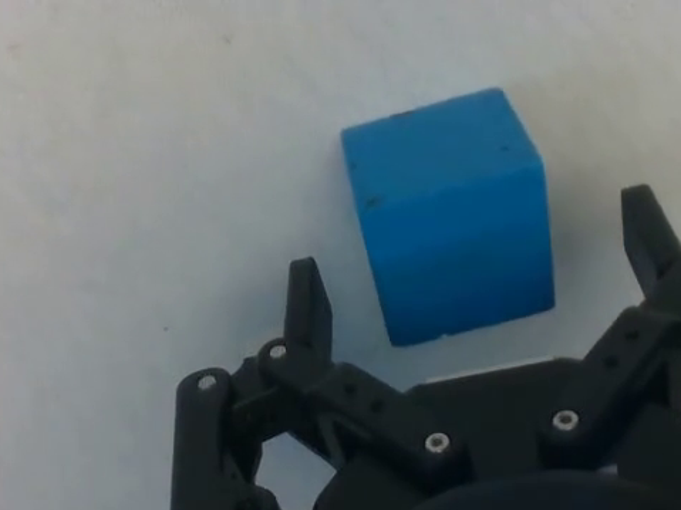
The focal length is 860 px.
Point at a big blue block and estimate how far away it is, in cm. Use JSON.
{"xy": [447, 174], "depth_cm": 21.3}
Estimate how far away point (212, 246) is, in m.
0.273
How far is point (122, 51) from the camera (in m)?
0.234
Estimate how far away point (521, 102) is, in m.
0.253
